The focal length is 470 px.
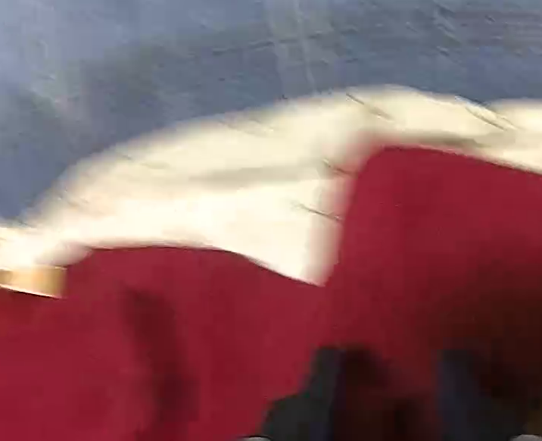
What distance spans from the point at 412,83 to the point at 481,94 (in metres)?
0.04

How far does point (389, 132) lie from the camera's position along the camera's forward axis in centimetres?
24.3

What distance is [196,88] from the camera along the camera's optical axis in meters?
0.26

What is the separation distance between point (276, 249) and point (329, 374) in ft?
0.39

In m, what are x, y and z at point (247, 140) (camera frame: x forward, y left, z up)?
(0.257, 0.014, 0.044)

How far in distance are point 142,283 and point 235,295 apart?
48 mm

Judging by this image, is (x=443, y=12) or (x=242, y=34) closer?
(x=443, y=12)

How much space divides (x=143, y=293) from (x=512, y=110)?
7.98 inches

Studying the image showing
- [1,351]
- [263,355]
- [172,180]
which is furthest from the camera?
[172,180]

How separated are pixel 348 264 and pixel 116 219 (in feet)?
0.54

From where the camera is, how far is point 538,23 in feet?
0.65

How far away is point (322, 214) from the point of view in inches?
8.78

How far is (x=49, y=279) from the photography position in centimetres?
23.6

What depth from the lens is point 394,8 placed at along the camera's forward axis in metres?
0.21

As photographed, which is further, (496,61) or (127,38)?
(127,38)

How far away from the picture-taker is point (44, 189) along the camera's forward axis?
0.31m

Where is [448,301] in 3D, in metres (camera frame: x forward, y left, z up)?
(0.119, -0.048, -0.022)

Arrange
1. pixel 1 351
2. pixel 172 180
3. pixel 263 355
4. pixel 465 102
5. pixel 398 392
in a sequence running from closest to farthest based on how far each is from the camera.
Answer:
pixel 398 392, pixel 263 355, pixel 1 351, pixel 465 102, pixel 172 180

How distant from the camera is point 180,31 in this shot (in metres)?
0.24

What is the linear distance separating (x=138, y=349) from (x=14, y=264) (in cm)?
13.8

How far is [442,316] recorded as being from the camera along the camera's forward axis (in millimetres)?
117

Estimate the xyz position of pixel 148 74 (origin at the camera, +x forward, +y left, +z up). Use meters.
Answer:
(0.255, 0.073, 0.083)
